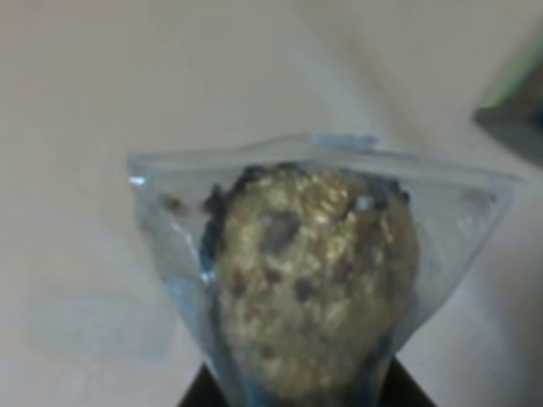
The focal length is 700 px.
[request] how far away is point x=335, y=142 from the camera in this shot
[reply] That's 0.31 meters.
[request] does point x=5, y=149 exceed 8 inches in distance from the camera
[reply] yep
